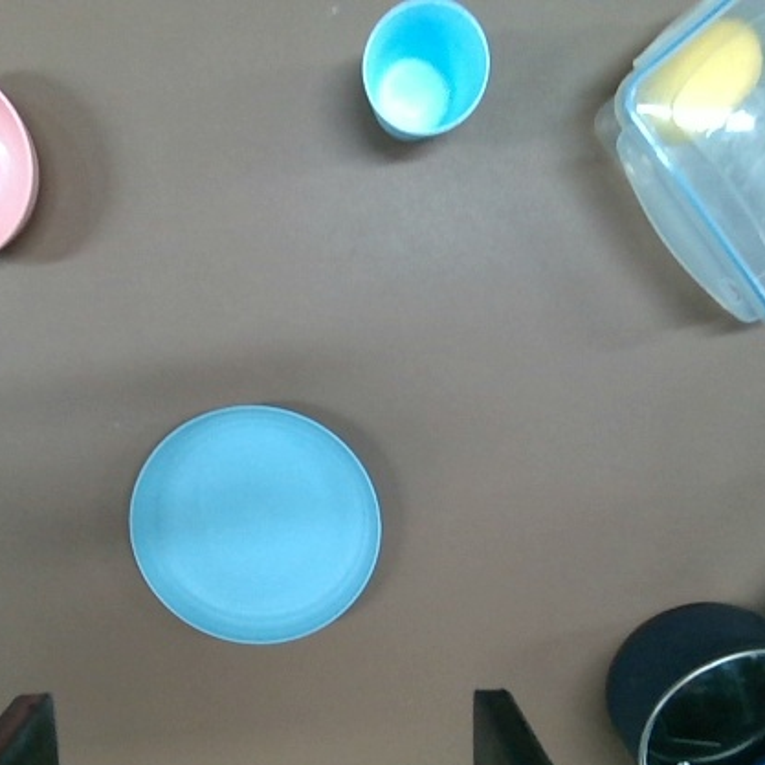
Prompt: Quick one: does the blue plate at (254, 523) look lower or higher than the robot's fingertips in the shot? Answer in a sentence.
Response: The blue plate at (254, 523) is higher in the shot.

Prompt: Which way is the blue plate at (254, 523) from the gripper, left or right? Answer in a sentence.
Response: Relative to the gripper, the blue plate at (254, 523) is on the left.

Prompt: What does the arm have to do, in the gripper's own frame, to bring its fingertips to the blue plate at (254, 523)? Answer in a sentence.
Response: In the end effector's own frame, reaching the blue plate at (254, 523) takes a move of 1.4 inches left, 2.2 inches down and 16.7 inches forward.

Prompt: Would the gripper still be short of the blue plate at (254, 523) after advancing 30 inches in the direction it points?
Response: no

